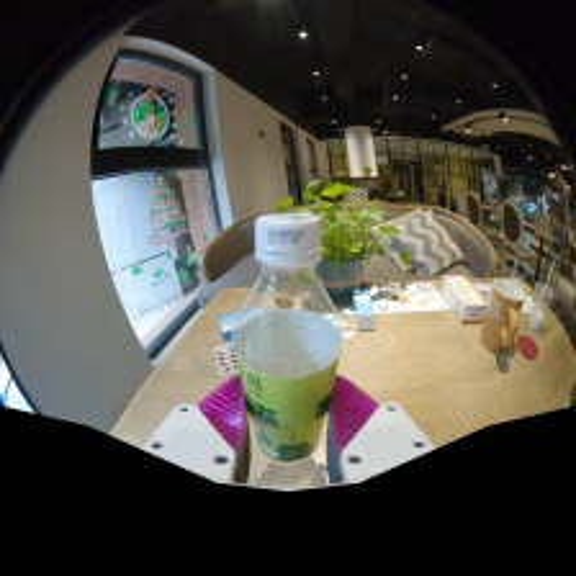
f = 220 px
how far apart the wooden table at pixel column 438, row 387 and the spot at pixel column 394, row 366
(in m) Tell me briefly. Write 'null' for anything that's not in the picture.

roughly 0.093m

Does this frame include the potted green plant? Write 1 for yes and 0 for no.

1

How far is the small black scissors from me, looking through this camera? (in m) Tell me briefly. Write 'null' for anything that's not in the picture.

null

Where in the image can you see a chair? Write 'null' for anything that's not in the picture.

column 237, row 245

